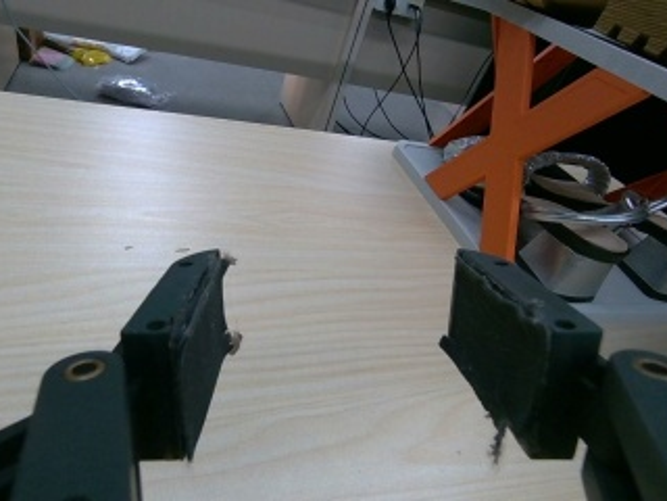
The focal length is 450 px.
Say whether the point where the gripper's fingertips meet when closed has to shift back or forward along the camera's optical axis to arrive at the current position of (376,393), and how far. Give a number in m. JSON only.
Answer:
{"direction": "forward", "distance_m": 0.133}

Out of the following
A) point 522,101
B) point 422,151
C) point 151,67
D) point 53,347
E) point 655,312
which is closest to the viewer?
point 53,347

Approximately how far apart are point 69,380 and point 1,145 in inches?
13.33

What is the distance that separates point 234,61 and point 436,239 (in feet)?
4.560

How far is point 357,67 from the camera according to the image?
1.685 meters

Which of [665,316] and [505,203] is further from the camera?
[665,316]

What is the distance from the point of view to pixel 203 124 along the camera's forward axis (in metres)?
0.428

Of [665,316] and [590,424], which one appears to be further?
[665,316]

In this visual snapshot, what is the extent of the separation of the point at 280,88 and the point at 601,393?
2.495 m

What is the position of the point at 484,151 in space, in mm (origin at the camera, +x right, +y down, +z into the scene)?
(121, -80, 373)

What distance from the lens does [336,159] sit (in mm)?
455

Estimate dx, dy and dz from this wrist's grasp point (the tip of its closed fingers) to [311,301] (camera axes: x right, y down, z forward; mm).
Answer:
(-16, 25, 173)

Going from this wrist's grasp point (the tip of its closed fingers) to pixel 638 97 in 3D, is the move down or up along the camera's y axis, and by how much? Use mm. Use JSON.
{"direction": "up", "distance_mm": 95}

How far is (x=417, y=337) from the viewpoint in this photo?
291mm

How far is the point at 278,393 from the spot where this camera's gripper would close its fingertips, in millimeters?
134

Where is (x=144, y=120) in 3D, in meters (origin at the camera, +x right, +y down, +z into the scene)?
(-0.173, -0.119, 0.402)

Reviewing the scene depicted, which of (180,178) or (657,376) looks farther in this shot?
(180,178)

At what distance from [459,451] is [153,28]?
1553 mm

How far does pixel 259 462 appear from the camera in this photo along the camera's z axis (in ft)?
0.648

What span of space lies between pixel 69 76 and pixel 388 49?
130.7cm

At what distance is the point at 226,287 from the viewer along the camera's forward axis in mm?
273

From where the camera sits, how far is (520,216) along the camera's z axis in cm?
37.1

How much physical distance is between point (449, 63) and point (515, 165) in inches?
62.84

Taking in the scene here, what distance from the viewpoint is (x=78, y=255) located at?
25.4cm

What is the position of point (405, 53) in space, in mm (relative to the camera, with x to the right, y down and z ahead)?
(262, -725, 1682)

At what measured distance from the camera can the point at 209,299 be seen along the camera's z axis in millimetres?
86

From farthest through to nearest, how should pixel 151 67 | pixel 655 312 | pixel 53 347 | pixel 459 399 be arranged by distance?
pixel 151 67
pixel 655 312
pixel 459 399
pixel 53 347
